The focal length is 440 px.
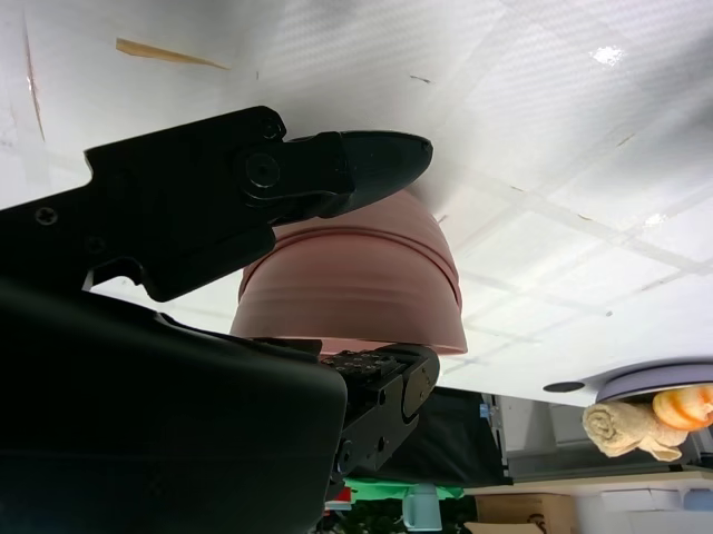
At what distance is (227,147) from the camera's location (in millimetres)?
90

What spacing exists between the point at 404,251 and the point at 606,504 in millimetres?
2200

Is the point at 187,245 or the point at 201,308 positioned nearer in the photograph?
the point at 187,245

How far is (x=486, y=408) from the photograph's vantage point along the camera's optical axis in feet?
3.561

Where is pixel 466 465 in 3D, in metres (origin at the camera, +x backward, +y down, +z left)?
(-1.008, 0.452, -0.246)

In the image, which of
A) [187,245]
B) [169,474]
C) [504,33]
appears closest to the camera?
[169,474]

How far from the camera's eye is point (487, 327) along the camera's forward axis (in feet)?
1.491

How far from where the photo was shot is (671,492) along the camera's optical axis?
66.01 inches

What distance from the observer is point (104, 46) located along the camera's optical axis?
18.5cm

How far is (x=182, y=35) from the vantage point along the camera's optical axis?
0.591ft

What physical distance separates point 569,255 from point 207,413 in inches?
12.60

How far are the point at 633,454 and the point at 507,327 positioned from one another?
149.7cm

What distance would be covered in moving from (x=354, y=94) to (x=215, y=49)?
0.064 meters

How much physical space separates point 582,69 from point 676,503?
208.3cm

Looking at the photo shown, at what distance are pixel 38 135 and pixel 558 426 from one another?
6.472 ft

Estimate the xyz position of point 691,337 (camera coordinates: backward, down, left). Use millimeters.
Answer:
(-463, 72, -354)

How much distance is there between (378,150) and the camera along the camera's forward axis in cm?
11.1

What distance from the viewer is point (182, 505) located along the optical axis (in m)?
0.063

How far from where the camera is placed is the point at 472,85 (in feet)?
0.660

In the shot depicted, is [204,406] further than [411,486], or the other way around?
[411,486]

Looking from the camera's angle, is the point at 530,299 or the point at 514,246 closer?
the point at 514,246

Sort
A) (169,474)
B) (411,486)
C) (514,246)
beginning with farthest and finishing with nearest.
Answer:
1. (411,486)
2. (514,246)
3. (169,474)

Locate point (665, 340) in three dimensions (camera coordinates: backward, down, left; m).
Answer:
(-0.475, 0.078, -0.334)
